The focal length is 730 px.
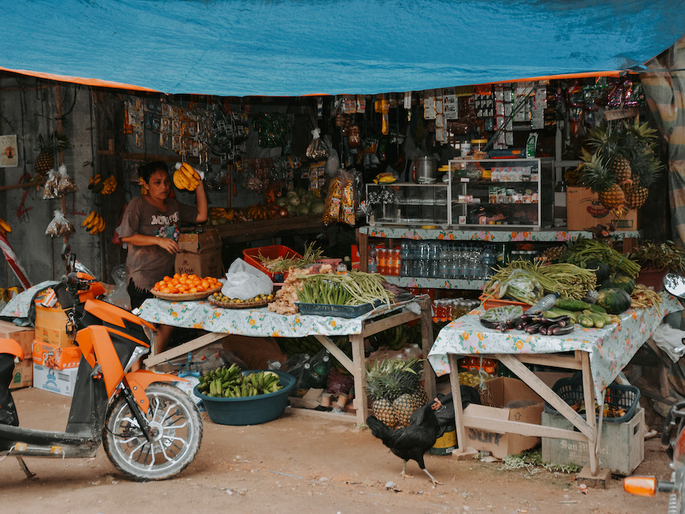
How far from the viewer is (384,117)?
8314mm

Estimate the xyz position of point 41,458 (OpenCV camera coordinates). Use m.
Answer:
(-2.13, 1.42, 5.19)

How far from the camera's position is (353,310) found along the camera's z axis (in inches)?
227

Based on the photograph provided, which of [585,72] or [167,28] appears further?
[585,72]

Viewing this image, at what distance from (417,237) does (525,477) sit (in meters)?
3.54

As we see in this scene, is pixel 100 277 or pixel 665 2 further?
pixel 100 277

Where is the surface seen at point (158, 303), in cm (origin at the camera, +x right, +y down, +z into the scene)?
(-165, 42, 659)

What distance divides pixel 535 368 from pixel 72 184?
5.37 metres

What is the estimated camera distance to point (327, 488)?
4.82 m

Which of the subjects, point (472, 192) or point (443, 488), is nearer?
point (443, 488)

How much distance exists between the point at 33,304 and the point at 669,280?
5901 millimetres

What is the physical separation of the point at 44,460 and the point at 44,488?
60 centimetres

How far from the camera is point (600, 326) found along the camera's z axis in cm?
493

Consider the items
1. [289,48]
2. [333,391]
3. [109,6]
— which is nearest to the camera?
[109,6]

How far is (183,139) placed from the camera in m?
8.90

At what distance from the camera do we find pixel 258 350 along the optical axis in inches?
286

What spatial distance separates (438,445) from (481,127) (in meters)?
4.41

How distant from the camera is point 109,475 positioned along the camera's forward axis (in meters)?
5.06

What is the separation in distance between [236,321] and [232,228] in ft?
12.0

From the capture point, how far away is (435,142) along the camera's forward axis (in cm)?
971

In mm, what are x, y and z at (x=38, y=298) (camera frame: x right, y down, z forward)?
(-3015, 412, 7293)

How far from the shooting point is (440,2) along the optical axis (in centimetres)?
353

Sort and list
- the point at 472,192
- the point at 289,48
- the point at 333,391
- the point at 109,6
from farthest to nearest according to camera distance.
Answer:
the point at 472,192 → the point at 333,391 → the point at 289,48 → the point at 109,6
